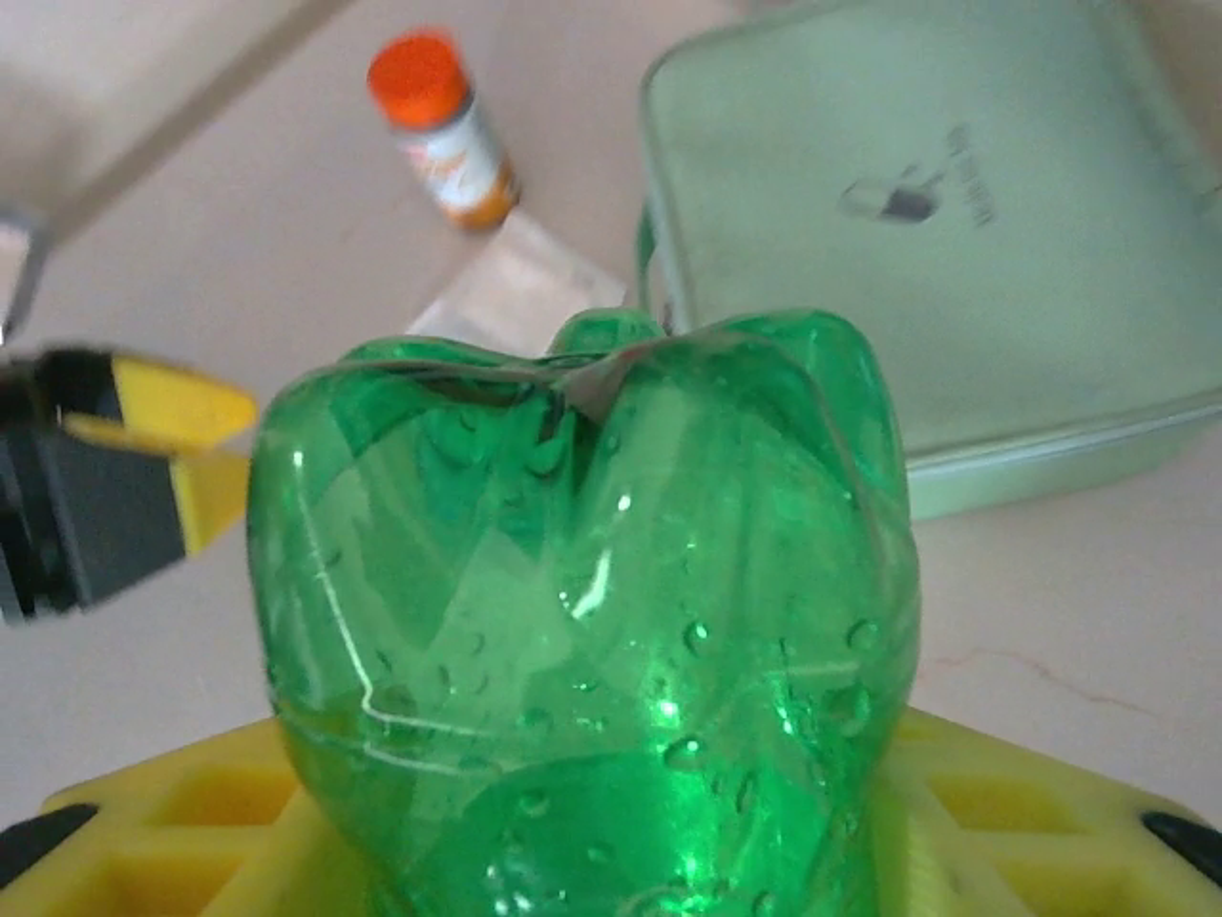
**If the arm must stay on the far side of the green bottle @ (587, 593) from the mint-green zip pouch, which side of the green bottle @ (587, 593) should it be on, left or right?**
left

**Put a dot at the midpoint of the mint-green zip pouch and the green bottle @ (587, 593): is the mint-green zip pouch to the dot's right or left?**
right

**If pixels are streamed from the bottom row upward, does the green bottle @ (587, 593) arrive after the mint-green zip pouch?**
no

